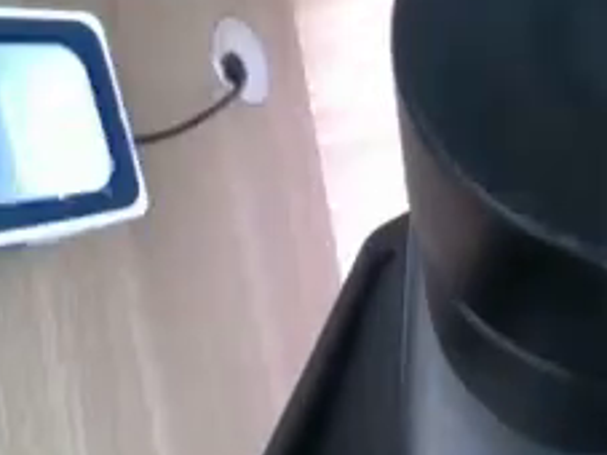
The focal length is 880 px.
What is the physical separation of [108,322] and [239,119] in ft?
0.622

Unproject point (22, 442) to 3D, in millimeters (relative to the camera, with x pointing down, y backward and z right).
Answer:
(102, -438, -128)

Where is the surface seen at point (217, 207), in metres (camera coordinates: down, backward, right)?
(-0.012, -0.587, -0.051)

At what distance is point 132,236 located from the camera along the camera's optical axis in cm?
51.8

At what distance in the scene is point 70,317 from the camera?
0.475m

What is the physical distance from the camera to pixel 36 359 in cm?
45.4

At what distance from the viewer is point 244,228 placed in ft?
1.996

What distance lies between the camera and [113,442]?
48.3cm

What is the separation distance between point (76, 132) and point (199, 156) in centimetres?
16.5

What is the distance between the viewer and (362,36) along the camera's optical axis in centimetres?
66.4

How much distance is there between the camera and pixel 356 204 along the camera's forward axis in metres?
0.669

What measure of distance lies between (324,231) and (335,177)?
0.140ft

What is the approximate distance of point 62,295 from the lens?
47.2 centimetres

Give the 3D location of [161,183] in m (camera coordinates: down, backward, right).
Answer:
(-0.025, -0.545, -0.079)

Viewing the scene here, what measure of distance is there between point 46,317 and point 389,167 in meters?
0.275

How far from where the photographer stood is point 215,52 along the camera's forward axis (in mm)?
616

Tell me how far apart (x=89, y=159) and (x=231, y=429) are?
21.7 cm
